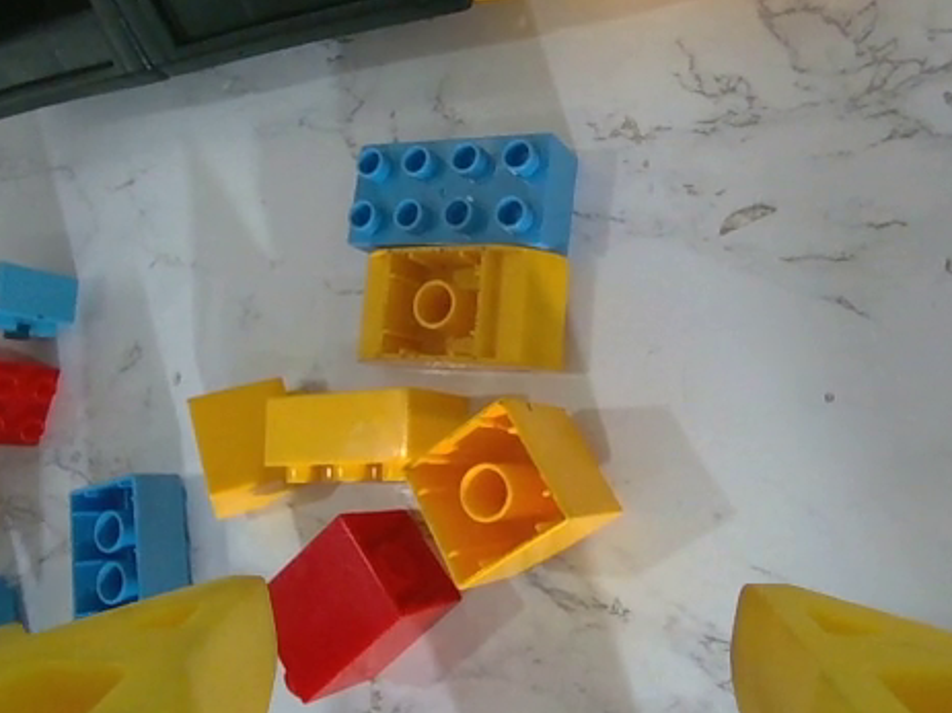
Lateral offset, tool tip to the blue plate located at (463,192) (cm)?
left: 1.2cm

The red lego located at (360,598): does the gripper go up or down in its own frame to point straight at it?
down

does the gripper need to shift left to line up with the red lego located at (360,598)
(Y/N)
Y

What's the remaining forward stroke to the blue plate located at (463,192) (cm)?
15.0cm

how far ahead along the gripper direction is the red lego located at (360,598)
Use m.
0.084m

